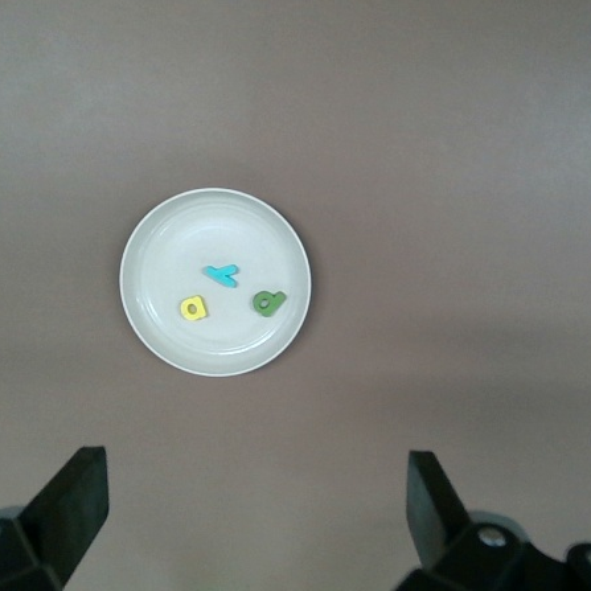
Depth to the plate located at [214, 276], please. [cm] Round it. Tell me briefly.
Roughly 55 centimetres from the viewpoint.
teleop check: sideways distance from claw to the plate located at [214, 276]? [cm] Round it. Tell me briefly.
Looks like 7 centimetres to the left.
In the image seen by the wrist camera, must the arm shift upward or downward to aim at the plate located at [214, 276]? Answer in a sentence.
Move the hand up.
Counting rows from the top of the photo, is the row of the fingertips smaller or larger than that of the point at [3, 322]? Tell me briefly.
The row number is larger for the fingertips.
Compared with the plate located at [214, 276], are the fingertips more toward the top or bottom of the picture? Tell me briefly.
The fingertips are closer to the bottom edge than the plate located at [214, 276].
